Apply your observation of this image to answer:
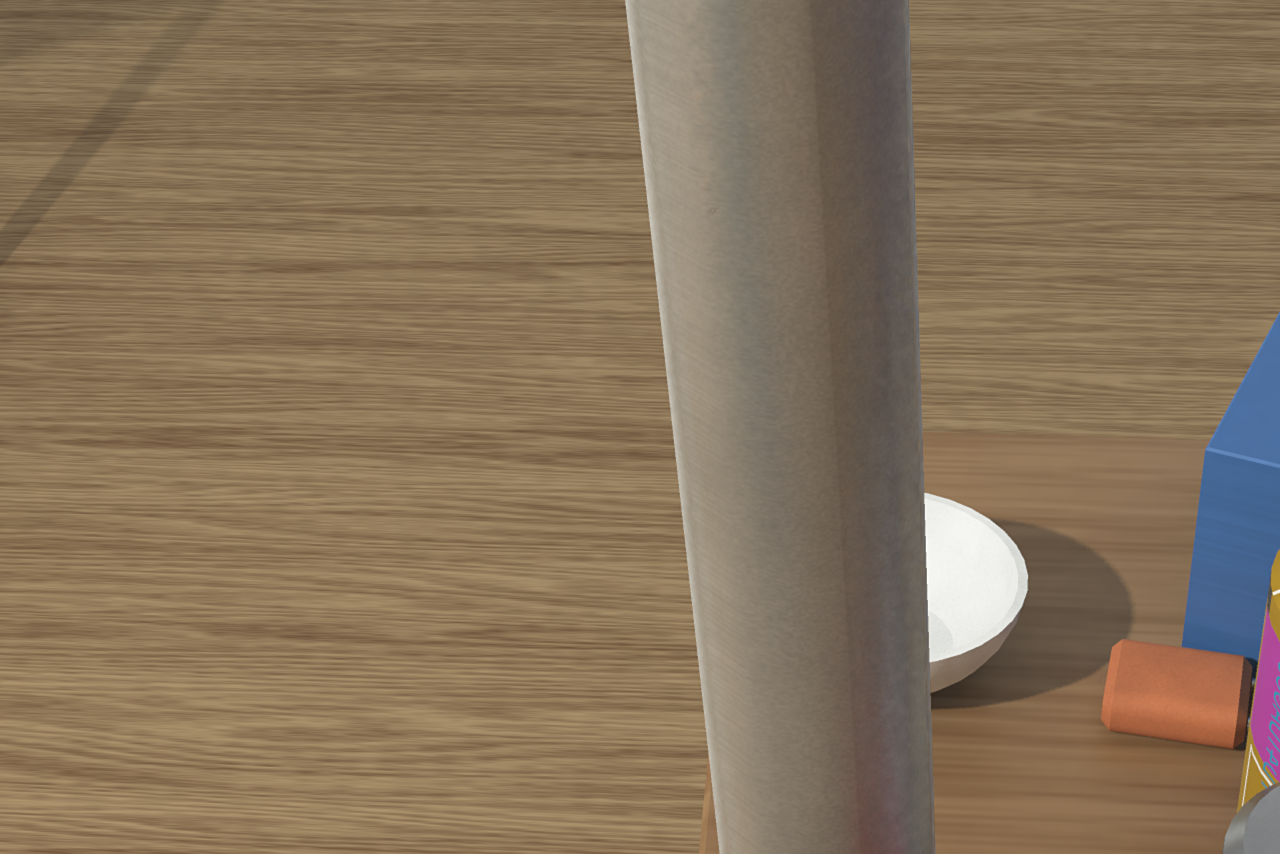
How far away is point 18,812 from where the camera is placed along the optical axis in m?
1.782

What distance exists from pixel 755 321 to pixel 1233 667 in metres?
0.417

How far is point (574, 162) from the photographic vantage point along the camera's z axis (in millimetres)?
2531

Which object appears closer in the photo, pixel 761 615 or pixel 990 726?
pixel 761 615

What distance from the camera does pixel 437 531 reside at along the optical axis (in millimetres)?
2037

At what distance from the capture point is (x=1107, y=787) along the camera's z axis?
0.776 metres

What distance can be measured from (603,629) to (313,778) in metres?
0.256

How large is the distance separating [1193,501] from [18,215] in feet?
5.841

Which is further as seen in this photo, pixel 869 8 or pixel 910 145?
pixel 910 145

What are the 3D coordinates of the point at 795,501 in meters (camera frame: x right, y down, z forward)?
(0.027, 0.013, 0.448)

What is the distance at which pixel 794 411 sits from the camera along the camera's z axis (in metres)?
0.436

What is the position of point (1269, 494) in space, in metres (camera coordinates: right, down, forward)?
(0.188, 0.020, 0.770)

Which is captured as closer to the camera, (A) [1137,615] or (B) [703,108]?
(B) [703,108]

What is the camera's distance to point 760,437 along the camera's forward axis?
17.34 inches

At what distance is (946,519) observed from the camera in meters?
0.843

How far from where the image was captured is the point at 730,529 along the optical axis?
458mm

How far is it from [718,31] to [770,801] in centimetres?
17.3
